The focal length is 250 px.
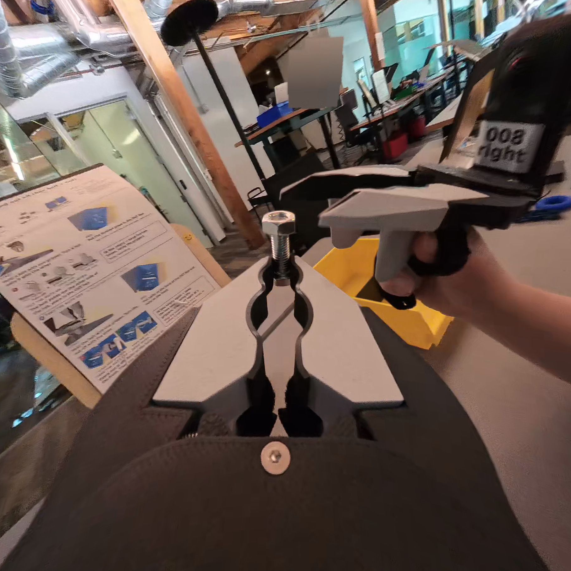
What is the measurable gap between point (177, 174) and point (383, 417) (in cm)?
457.1

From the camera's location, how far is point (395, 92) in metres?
4.40

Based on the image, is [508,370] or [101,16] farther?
[101,16]

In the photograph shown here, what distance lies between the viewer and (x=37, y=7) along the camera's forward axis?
2.27m

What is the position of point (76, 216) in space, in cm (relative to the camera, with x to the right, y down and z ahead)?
(-39.7, -13.3, 47.6)

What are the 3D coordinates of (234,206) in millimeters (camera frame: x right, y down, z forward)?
(-639, -997, 3139)

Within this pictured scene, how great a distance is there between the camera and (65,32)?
234.8 centimetres

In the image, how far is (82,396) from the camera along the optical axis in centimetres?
42.3

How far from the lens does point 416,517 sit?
0.04m

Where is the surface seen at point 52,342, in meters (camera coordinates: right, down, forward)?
(-0.381, 0.091, 0.414)

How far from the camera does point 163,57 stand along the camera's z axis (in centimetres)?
243.8

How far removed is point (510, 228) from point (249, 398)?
2.558 ft

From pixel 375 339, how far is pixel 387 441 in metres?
0.03

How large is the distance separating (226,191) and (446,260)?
3.21 metres

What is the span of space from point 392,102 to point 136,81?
155.32 inches

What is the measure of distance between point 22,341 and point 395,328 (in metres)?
0.61

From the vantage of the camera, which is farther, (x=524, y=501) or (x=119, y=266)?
(x=119, y=266)

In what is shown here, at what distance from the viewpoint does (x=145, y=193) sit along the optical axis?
469.6 centimetres

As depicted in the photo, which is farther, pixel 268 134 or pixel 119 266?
pixel 268 134

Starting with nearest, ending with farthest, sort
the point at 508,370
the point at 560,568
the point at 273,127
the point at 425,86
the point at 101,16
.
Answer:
the point at 560,568, the point at 508,370, the point at 273,127, the point at 101,16, the point at 425,86

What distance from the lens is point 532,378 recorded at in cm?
34.0

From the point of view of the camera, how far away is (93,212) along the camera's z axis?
0.49 meters

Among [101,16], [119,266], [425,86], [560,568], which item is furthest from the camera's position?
[425,86]
